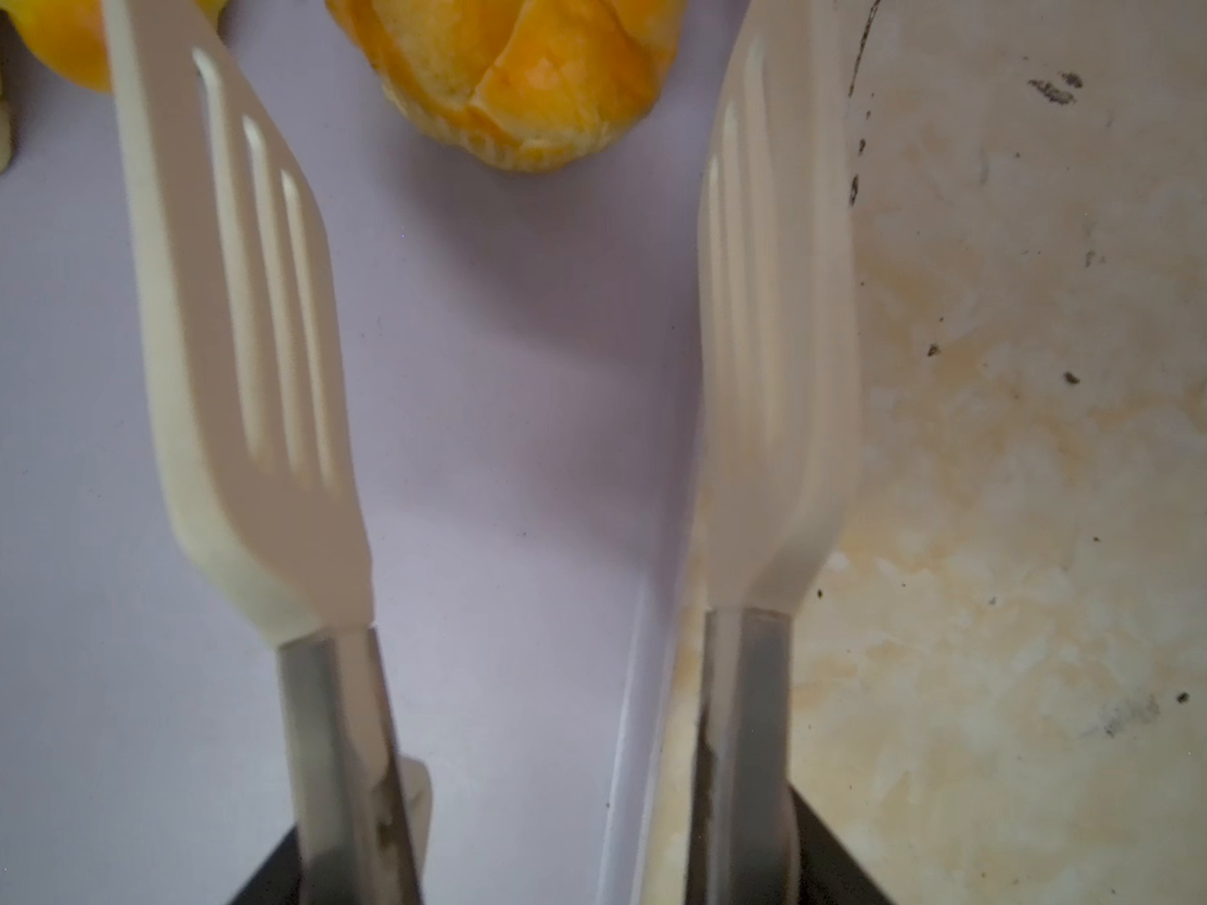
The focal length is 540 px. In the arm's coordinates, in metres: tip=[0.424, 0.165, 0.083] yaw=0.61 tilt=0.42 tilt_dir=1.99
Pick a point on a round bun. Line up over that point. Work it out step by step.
Round bun: at (501, 76)
Going straight down, the gripper lands at: (524, 639)
Gap right in the picture ≈ -0.006 m
Gap up in the picture ≈ 0.125 m
Picture right, in the arm's axes = (cos(yaw), sin(yaw)) = (cos(0.61), sin(0.61)) = (0.820, 0.573)
Picture up, in the arm's axes = (-sin(yaw), cos(yaw)) = (-0.573, 0.820)
Move = gap right * picture right + gap up * picture up = -0.006 * (0.820, 0.573) + 0.125 * (-0.573, 0.820) = (-0.077, 0.099) m
New position = tip + move = (0.424, 0.165) + (-0.077, 0.099) = (0.347, 0.264) m
Length of the move = sqrt((-0.077)^2 + 0.099^2) = 0.125 m
Lined up before the move (within 0.02 m)? 0.125 >= 0.02, so no
